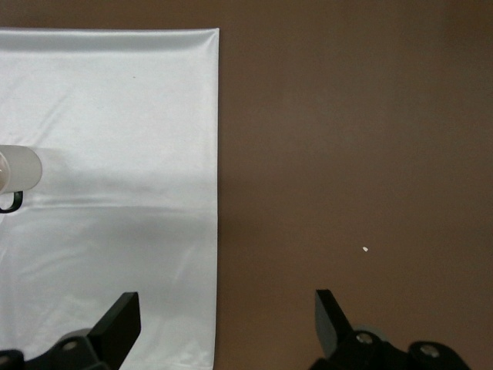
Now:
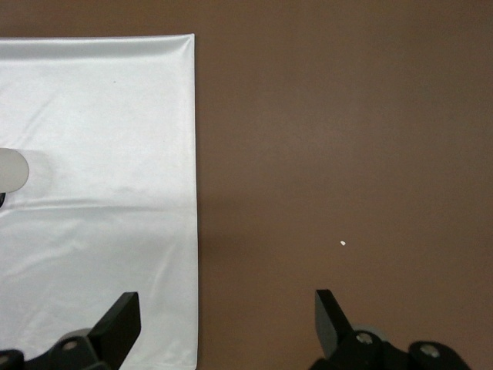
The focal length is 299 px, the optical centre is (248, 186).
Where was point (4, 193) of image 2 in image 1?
[21, 192]
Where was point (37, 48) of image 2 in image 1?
[53, 40]
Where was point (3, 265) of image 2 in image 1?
[19, 263]
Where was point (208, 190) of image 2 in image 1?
[229, 191]
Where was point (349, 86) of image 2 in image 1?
[378, 88]
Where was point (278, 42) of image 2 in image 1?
[306, 40]
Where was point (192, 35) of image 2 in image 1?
[216, 30]
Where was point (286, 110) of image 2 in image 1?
[312, 111]
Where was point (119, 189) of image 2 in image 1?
[138, 188]
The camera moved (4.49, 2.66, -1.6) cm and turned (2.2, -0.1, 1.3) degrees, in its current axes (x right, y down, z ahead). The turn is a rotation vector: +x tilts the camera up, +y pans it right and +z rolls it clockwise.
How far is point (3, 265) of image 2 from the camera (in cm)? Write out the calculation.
Match in image 1: (19, 263)
Lens distortion: small
Without the rotation = (19, 263) rotated by (-2.2, 0.1, -1.3) degrees = (19, 281)
Shift in x = 19 - 3 = 16 px
Pixels from centre = 19 - 248 = -229 px
Depth = (focal length * move right - pixels from centre * move ahead) / shift = (299 * 4.49 - (-229) * (-1.6)) / 16 = (1342.51 - 366.4) / 16 = 976.11 / 16 = 61.0 cm
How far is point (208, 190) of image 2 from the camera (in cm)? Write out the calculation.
Match in image 1: (229, 191)
Lens distortion: small
Without the rotation = (229, 191) rotated by (-2.2, 0.1, -1.3) degrees = (230, 203)
Shift in x = 230 - 208 = 22 px
Pixels from centre = 230 - 248 = -18 px
Depth = (focal length * move right - pixels from centre * move ahead) / shift = (299 * 4.49 - (-18) * (-1.6)) / 22 = (1342.51 - 28.8) / 22 = 1313.71 / 22 = 59.7 cm
